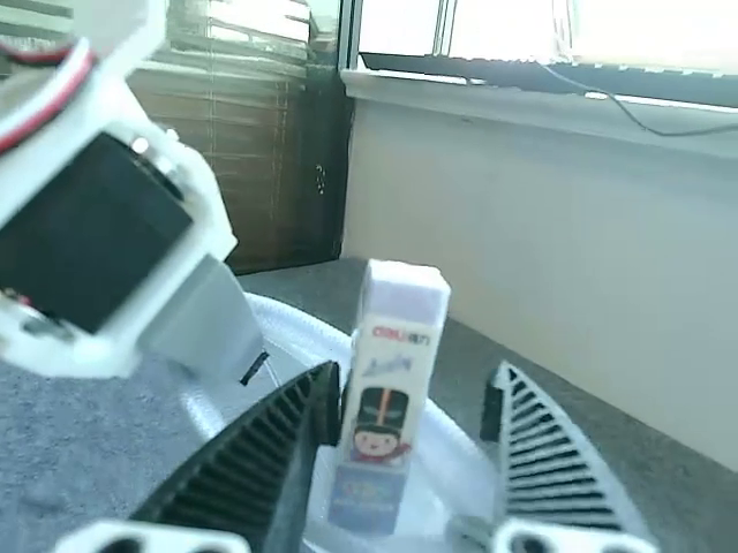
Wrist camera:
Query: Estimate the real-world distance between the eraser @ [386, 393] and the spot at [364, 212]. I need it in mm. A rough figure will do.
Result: 627 millimeters.
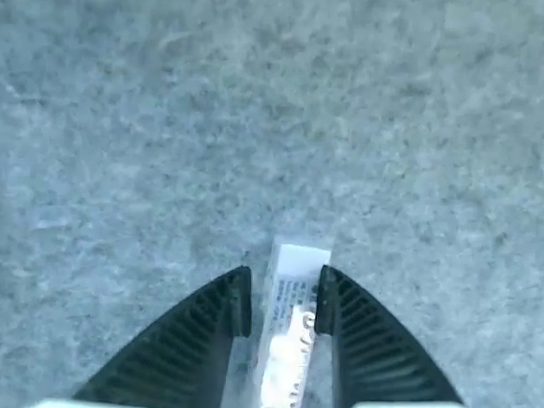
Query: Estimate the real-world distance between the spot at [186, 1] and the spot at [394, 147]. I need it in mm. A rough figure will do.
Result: 79 millimeters.
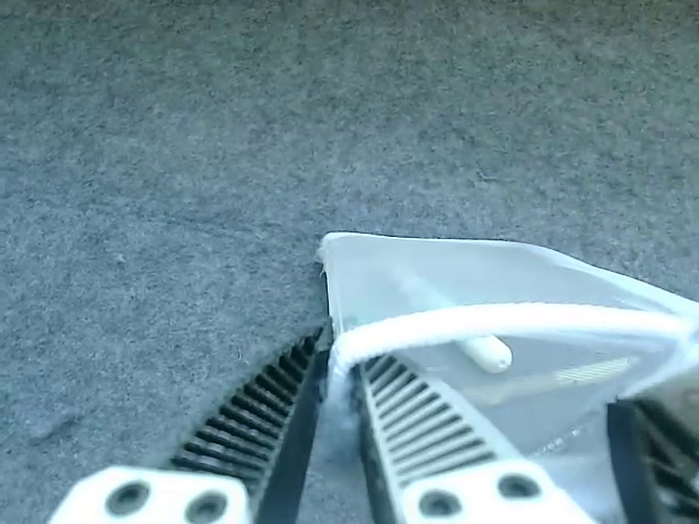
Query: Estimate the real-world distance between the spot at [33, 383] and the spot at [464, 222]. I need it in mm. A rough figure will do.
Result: 283 millimeters.
